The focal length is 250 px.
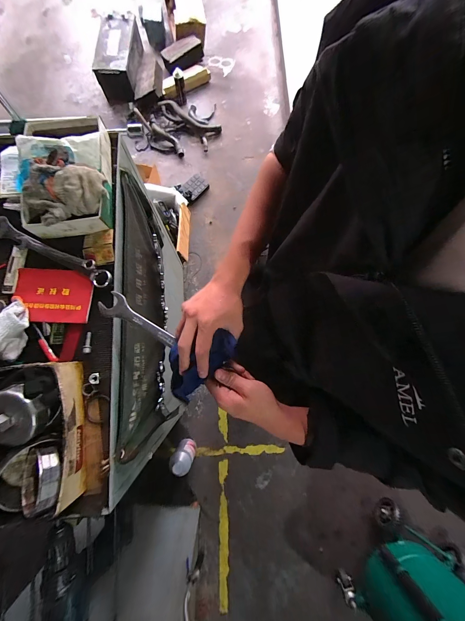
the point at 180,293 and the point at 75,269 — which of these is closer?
the point at 75,269

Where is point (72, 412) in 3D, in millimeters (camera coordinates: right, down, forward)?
(-239, 152, 376)

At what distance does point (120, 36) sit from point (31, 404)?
94.28 inches

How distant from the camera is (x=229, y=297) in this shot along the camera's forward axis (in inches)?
14.91

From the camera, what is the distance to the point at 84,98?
1.77m

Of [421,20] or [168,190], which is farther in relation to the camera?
[168,190]

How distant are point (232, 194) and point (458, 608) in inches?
79.08

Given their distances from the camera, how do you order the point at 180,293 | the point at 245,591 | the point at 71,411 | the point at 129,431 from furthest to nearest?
the point at 245,591
the point at 180,293
the point at 129,431
the point at 71,411

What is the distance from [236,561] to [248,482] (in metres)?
0.33

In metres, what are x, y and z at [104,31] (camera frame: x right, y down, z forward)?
(-0.843, -1.829, 1.571)

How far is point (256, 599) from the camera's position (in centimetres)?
125.9

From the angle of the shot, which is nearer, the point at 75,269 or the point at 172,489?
the point at 75,269

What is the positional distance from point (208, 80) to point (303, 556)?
9.351ft

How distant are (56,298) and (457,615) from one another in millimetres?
1509

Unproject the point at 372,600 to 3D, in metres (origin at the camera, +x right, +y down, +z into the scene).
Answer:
(0.592, 1.227, 1.116)

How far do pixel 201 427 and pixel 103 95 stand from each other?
94.63 inches

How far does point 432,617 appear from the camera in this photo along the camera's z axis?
0.89 metres

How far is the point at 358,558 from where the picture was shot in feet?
3.98

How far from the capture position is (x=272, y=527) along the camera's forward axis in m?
1.29

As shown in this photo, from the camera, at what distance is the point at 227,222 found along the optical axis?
156.3 centimetres

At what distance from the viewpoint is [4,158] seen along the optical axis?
1.612 ft

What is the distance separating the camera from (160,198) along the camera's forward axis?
1354 mm

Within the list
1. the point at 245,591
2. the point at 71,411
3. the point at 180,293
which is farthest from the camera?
the point at 245,591
